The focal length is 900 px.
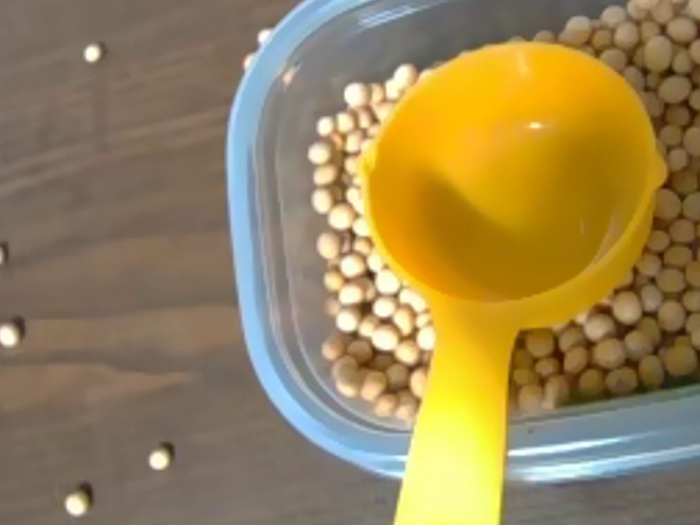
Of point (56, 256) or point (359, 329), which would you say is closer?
point (359, 329)

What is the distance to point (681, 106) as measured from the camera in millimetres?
207

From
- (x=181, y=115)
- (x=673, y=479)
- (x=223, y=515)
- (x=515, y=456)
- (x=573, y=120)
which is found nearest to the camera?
(x=515, y=456)

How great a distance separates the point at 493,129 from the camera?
0.212 metres

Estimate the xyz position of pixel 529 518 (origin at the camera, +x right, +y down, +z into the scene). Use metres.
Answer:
(0.049, 0.070, 0.243)

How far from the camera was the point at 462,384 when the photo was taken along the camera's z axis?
0.178m

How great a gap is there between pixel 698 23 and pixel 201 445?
0.614 ft

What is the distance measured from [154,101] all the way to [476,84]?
144 mm

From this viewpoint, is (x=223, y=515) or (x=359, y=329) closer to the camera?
(x=359, y=329)

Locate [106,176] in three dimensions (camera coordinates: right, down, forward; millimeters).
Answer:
(-82, -29, 316)

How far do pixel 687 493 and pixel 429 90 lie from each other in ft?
0.409

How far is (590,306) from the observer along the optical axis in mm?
191

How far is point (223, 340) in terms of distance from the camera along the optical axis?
0.288 meters

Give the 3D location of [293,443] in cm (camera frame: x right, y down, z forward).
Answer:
(-1.6, 5.4, 27.3)

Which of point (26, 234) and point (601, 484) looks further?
point (26, 234)

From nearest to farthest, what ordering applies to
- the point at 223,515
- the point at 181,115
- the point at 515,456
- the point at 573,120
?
1. the point at 515,456
2. the point at 573,120
3. the point at 223,515
4. the point at 181,115

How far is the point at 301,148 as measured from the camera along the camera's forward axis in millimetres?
222

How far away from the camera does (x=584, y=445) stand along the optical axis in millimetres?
174

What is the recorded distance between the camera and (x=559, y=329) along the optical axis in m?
0.206

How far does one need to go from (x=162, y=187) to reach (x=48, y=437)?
89 millimetres

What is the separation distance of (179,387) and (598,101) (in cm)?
16.2

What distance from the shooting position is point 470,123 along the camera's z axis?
0.212 meters

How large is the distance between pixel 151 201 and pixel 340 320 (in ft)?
0.387
